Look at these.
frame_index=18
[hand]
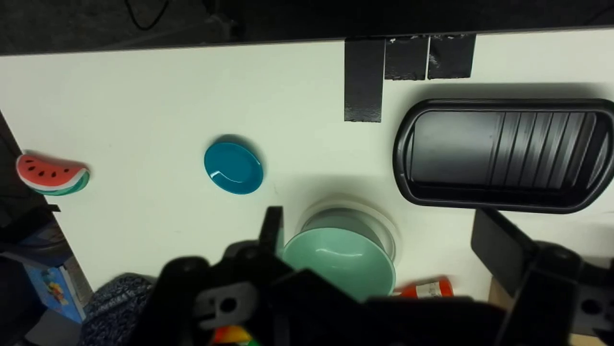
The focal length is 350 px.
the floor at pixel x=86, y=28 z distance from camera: 136cm
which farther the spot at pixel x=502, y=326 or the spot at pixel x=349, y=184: the spot at pixel x=349, y=184
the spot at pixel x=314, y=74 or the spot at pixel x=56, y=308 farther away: the spot at pixel x=56, y=308
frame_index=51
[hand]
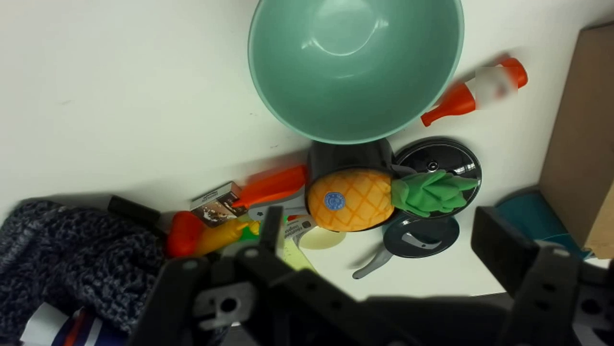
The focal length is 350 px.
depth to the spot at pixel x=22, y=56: 36cm
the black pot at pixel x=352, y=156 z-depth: 38cm
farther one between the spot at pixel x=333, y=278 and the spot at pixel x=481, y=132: the spot at pixel x=333, y=278
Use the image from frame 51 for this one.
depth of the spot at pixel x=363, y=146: 39cm
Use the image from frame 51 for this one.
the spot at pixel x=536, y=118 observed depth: 43cm
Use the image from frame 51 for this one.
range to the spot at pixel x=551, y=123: 44cm
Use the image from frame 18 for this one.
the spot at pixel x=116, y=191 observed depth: 65cm
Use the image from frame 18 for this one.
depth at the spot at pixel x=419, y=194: 49cm
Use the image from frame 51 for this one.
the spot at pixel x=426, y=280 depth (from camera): 69cm
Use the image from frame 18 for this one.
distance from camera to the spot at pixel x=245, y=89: 50cm
